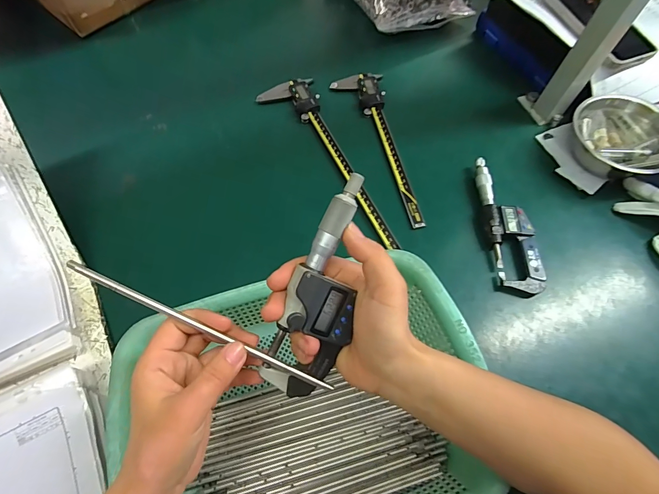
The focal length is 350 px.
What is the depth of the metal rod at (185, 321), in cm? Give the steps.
Opposite edges: (66, 262), (331, 390)
True size ≈ 20.2 cm
Apparent size = √((331 - 66)² + (390 - 262)²) = 294 px
Distance from the camera = focal length · true size / apparent size = 350 · 20.2 / 294 = 24.0 cm
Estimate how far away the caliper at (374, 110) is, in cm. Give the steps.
Opposite edges: (338, 80), (424, 227)
True size ≈ 23.4 cm
Apparent size = √((424 - 338)² + (227 - 80)²) = 170 px
Distance from the camera = focal length · true size / apparent size = 350 · 23.4 / 170 = 48.2 cm
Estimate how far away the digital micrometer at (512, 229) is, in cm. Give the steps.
Opposite edges: (483, 158), (514, 292)
True size ≈ 16.6 cm
Apparent size = √((514 - 483)² + (292 - 158)²) = 138 px
Distance from the camera = focal length · true size / apparent size = 350 · 16.6 / 138 = 42.1 cm
